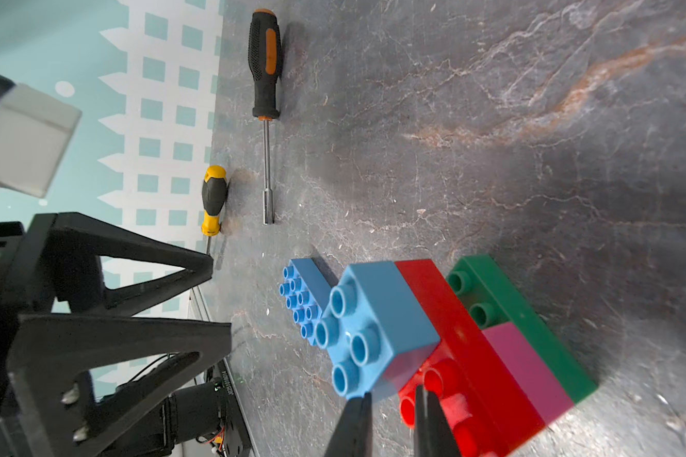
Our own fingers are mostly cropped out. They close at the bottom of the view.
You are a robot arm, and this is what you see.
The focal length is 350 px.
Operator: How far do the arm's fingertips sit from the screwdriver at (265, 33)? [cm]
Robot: Looks like 34.9 cm.
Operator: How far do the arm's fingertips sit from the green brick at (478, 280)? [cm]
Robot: Looks like 6.6 cm.
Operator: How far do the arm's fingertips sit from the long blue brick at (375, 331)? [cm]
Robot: Looks like 2.5 cm.
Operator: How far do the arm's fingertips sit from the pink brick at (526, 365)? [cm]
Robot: Looks like 4.7 cm.
